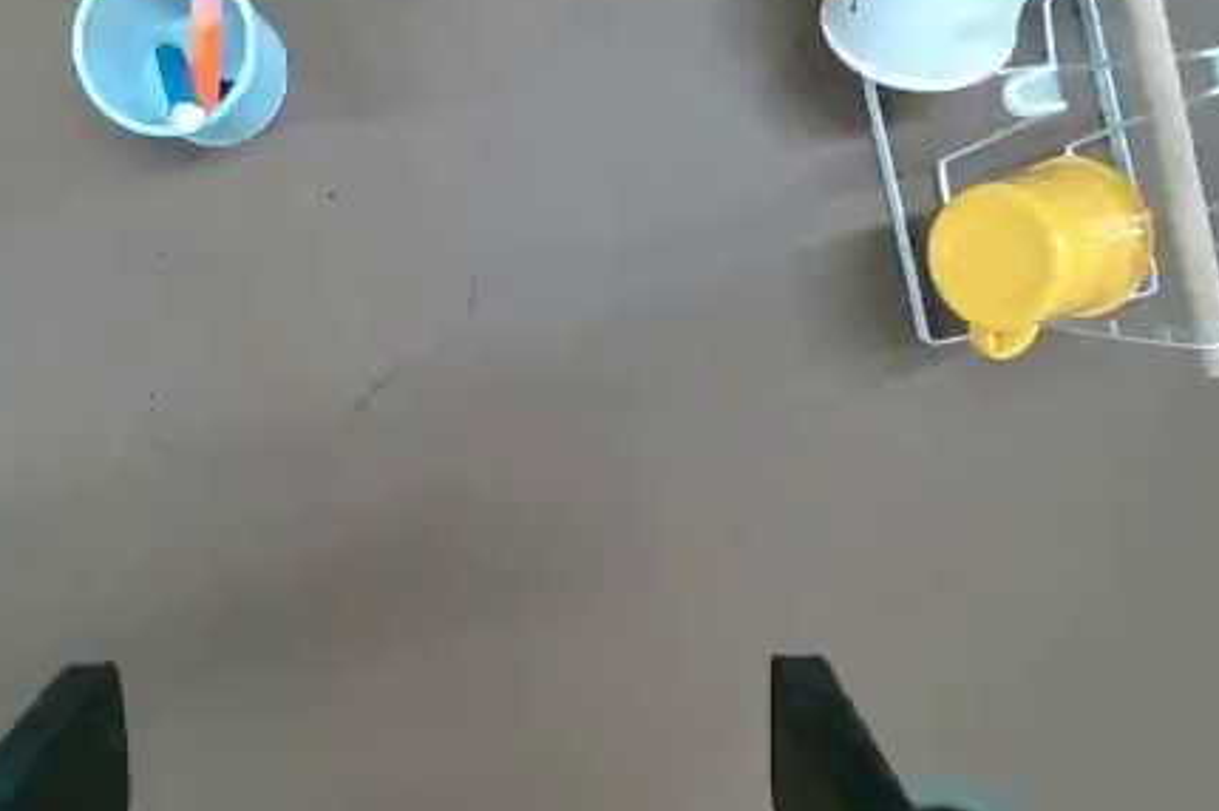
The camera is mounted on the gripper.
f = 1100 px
Would a 4 centimeters slot accommodate the yellow IKEA cup at column 1044, row 245 widthwise? True or false? Answer: False
The length of the yellow IKEA cup at column 1044, row 245 is what? Answer: 9.4 centimeters
Need depth of the yellow IKEA cup at column 1044, row 245 from the camera. Answer: 45.9 centimeters
